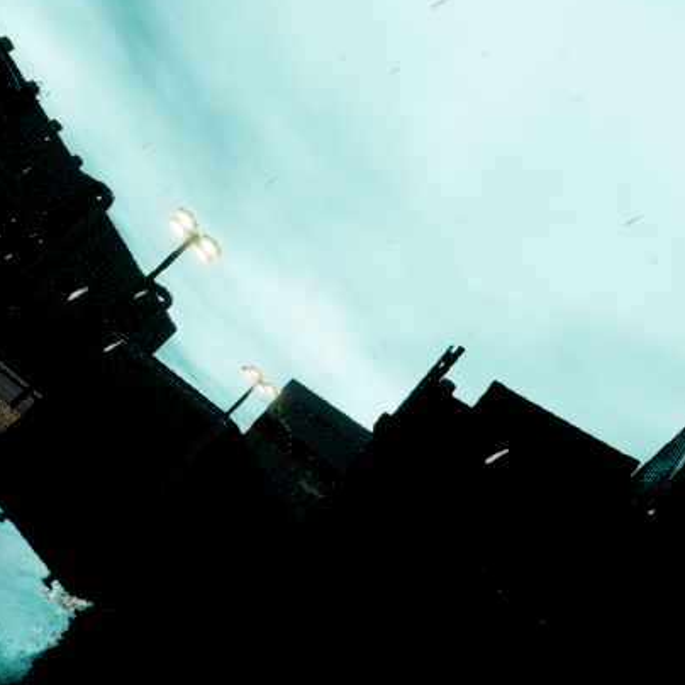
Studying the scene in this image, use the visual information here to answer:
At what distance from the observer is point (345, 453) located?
88.2 feet

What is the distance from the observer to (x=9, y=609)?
23.3 ft

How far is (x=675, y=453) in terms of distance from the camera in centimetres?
733

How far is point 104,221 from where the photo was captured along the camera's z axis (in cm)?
4506

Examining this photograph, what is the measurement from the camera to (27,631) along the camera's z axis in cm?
702

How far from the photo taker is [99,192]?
142 feet
